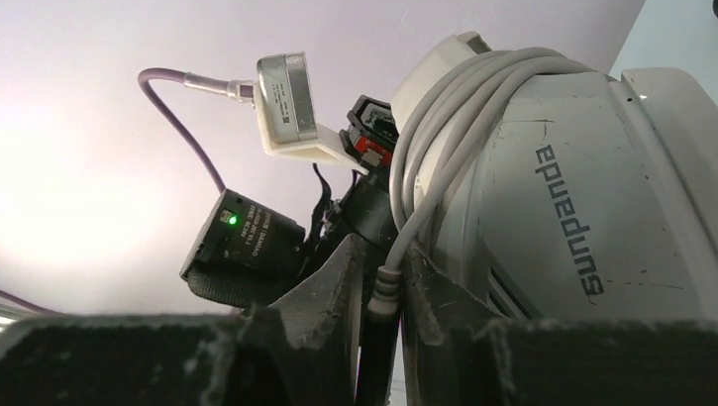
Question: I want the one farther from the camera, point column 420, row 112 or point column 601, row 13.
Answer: point column 601, row 13

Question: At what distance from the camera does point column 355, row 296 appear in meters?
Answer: ~0.102 meters

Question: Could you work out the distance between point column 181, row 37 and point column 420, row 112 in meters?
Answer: ~0.631 meters

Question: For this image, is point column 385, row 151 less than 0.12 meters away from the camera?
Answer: no

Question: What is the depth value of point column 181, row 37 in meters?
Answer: ~0.648 meters

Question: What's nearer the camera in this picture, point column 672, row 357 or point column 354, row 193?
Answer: point column 672, row 357

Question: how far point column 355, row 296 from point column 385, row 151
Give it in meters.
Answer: ~0.125 meters

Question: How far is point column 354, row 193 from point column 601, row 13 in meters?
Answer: ~0.690 meters

